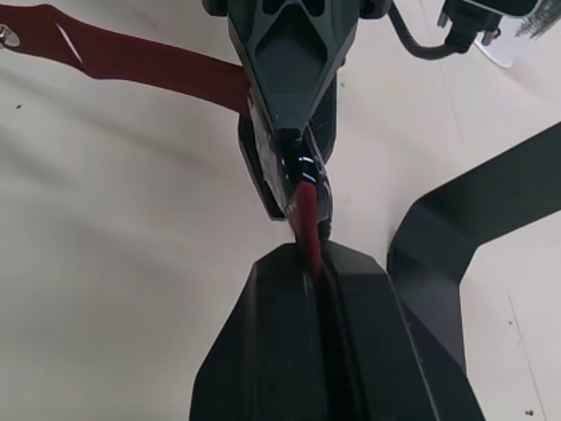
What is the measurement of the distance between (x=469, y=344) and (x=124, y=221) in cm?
19.1

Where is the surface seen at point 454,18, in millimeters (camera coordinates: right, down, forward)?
(59, -66, 183)

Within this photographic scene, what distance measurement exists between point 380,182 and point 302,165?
205 mm

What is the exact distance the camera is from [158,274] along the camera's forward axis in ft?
0.601

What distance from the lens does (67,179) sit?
17.8 cm

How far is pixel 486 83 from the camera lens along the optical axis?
45.2 cm

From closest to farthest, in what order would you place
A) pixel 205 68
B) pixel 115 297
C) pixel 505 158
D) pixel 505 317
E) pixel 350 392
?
pixel 350 392 → pixel 205 68 → pixel 115 297 → pixel 505 158 → pixel 505 317

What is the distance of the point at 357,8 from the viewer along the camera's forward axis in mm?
111

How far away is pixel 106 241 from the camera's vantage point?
0.581 ft

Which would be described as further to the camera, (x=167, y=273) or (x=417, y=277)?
(x=417, y=277)

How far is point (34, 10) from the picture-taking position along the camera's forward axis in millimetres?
132

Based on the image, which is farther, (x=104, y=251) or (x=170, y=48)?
(x=104, y=251)

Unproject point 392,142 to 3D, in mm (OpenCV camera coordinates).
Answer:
(65, -40, 318)

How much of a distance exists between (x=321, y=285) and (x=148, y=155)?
14.0cm

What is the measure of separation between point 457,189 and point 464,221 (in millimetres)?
24

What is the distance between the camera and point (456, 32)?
0.188 meters

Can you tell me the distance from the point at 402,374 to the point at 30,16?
12.8 centimetres

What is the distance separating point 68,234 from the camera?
0.170m

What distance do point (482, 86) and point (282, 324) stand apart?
42.9 cm

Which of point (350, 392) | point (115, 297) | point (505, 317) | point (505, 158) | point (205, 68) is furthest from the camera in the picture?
point (505, 317)

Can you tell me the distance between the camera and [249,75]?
10.7 centimetres

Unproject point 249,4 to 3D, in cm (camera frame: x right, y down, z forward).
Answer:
(-0.7, -4.2, 10.8)

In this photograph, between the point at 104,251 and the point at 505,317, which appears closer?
the point at 104,251
